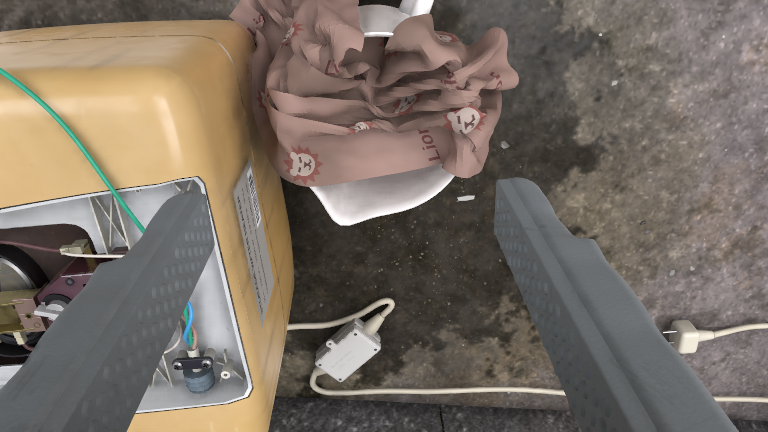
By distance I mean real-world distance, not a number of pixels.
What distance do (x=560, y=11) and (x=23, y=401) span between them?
0.650m

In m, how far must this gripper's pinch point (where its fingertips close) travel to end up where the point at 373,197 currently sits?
0.386

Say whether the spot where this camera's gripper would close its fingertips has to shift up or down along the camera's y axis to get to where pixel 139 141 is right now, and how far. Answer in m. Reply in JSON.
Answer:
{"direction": "up", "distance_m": 0.047}

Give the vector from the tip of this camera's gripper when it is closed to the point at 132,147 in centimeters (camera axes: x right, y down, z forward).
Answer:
(-15.4, -4.3, 21.2)

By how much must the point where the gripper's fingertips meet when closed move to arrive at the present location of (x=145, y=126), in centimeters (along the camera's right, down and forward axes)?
(-14.4, -5.6, 20.7)

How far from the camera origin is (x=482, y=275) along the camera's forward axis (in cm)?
78.1

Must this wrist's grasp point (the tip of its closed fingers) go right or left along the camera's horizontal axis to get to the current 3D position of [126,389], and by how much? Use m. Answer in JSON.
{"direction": "left", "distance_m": 0.038}

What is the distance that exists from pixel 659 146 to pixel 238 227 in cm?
51.8

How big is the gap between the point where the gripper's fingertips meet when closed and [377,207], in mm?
364

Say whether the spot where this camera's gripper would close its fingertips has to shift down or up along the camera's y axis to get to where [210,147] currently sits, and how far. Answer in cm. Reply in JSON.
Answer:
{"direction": "up", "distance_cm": 4.7}

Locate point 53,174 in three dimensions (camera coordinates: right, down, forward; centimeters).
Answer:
(-21.6, -2.7, 38.3)

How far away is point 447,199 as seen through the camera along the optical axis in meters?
0.730

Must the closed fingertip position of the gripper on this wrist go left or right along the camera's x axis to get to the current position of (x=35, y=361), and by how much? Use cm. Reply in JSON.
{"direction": "left", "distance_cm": 5.0}

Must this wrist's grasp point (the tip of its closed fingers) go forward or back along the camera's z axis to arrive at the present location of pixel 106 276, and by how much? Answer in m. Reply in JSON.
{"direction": "back", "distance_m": 0.045}

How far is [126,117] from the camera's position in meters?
0.372

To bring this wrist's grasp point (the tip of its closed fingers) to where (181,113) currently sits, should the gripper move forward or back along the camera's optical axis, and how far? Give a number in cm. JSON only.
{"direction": "forward", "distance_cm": 21.2}

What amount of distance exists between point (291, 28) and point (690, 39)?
45.4 centimetres

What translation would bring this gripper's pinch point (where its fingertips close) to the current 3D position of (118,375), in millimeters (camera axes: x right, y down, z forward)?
(-39, 29, -63)

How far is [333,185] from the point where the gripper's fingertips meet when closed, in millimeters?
386

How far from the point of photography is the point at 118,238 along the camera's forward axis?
439mm
